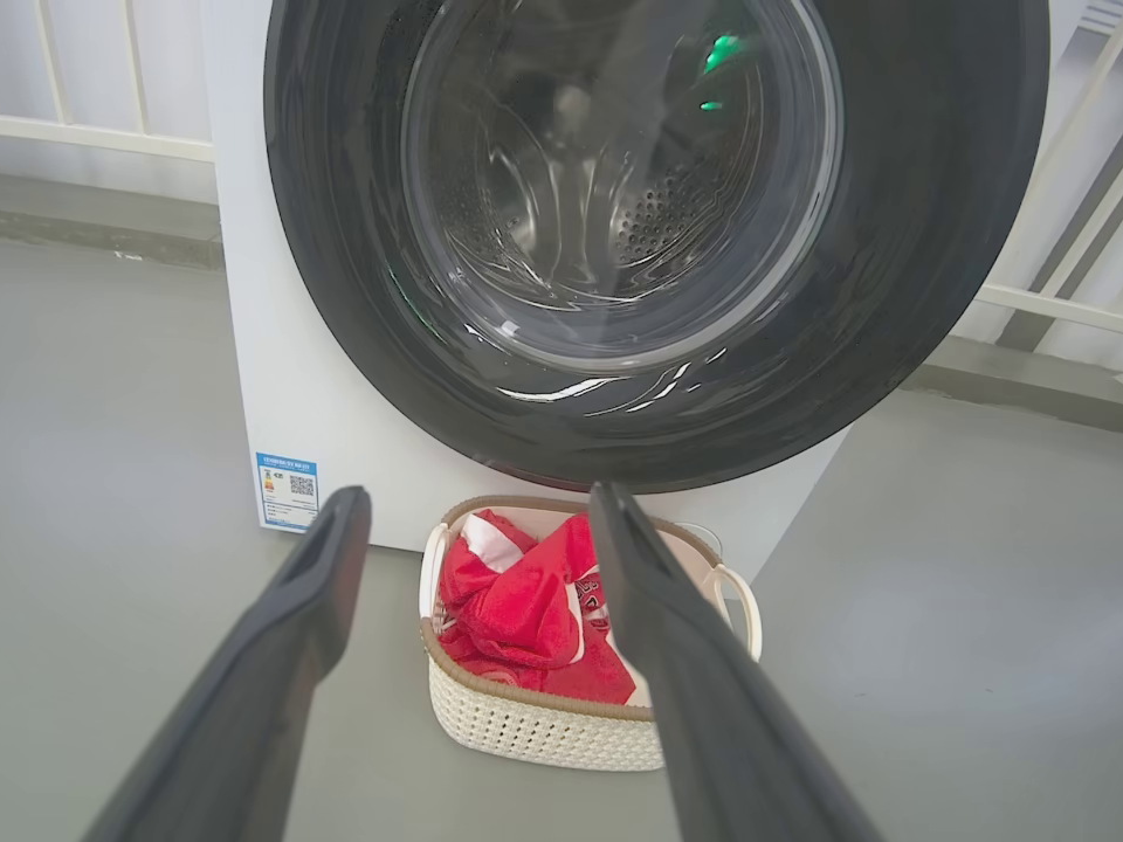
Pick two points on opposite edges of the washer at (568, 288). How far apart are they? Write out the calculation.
Actual size ≈ 57.2 cm
Endpoints: (229, 288), (976, 288)
Size in pixels = 976 - 229 = 747 px
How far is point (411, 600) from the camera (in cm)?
65.7
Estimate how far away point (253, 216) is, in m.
0.490
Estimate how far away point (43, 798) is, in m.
0.445
